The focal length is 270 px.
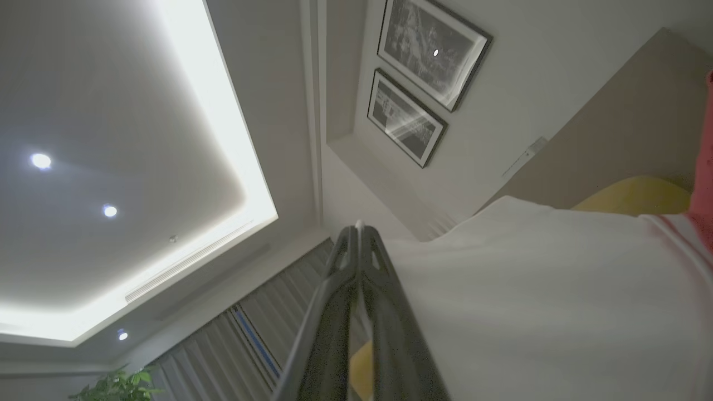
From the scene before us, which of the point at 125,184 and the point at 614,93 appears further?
the point at 125,184

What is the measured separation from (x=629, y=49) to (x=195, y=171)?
2.594m

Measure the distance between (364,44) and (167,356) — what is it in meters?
3.832

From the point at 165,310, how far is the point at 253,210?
5.021 feet

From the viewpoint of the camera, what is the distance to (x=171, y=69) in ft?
5.084

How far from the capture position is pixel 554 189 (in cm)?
99.4

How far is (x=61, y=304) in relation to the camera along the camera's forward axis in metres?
2.159

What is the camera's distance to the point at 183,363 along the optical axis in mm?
3067

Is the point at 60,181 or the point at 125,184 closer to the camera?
the point at 60,181

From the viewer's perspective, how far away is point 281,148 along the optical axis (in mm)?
2433

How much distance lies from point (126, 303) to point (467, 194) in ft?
10.405

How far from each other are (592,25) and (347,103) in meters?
1.594

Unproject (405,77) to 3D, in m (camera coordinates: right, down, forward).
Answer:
(0.307, -0.848, 1.696)

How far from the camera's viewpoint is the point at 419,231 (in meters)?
2.011

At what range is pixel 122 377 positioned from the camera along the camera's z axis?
236.1cm

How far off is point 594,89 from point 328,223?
116.93 inches

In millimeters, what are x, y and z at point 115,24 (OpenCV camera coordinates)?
(-1176, -915, 1243)

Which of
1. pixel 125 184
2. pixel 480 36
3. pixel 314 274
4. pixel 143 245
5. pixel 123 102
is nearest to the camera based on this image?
pixel 480 36

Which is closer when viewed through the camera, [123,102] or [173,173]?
[123,102]

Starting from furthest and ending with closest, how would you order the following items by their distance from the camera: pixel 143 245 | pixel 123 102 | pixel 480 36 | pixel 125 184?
pixel 143 245 → pixel 125 184 → pixel 123 102 → pixel 480 36

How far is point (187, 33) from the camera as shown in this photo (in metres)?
1.462

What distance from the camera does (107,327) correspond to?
8.376ft

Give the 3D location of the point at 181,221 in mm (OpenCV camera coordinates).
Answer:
(-1610, 86, 2471)
